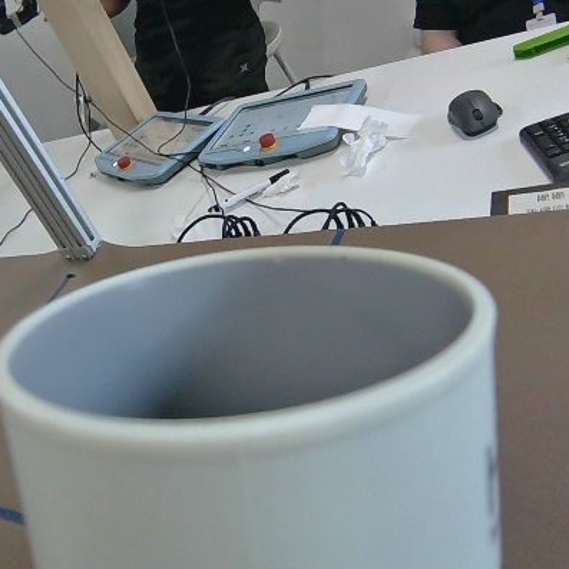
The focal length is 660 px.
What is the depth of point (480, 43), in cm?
124.4
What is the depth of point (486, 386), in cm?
9.7
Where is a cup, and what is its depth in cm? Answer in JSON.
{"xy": [194, 446], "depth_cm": 7.7}
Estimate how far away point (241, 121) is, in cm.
134.6
